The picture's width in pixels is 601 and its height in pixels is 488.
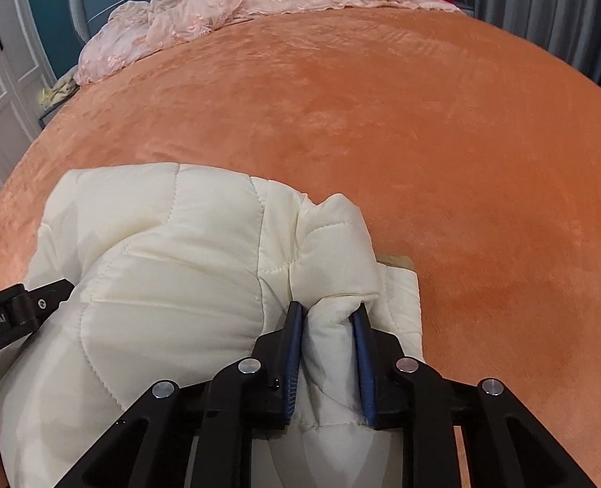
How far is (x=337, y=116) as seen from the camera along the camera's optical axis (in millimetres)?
267

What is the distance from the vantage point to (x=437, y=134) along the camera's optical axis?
0.23 metres

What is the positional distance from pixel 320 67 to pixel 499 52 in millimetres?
436

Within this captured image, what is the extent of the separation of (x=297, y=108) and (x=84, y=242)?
251mm

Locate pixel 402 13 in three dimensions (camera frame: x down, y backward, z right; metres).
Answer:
(-0.796, -0.687, 0.329)

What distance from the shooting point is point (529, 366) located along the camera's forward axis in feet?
0.35

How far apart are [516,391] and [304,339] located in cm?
11.8

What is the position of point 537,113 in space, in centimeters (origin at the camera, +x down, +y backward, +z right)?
(-17.6, -24.8, 31.0)

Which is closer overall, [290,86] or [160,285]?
[160,285]

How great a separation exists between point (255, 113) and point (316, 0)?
949 mm

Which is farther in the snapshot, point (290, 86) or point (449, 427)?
point (290, 86)

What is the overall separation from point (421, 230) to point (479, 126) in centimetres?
16.8

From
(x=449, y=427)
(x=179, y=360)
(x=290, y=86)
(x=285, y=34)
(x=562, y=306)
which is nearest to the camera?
(x=449, y=427)

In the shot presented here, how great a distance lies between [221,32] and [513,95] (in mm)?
887

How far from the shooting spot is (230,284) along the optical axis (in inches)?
4.45

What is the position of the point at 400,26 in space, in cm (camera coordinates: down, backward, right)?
(-56.5, -54.2, 24.2)

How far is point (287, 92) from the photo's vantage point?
0.32m

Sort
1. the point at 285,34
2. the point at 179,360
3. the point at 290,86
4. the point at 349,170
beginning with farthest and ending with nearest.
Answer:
the point at 285,34 → the point at 290,86 → the point at 349,170 → the point at 179,360

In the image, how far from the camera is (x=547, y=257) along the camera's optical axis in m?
0.14

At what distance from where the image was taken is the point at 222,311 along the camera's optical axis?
106 millimetres

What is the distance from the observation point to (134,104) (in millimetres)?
441

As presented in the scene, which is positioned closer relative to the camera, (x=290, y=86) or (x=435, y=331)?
(x=435, y=331)

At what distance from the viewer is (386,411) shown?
63mm
